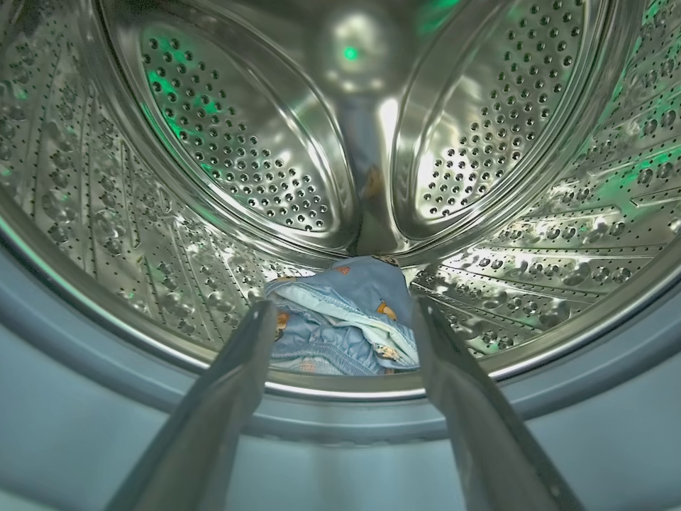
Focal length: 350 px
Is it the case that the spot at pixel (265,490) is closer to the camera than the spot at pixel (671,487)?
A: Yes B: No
B
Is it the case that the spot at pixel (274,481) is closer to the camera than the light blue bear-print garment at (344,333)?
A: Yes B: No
A
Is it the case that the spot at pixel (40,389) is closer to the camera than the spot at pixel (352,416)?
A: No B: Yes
B
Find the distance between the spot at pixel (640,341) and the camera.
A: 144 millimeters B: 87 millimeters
A
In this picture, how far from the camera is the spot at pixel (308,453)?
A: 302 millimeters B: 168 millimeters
B
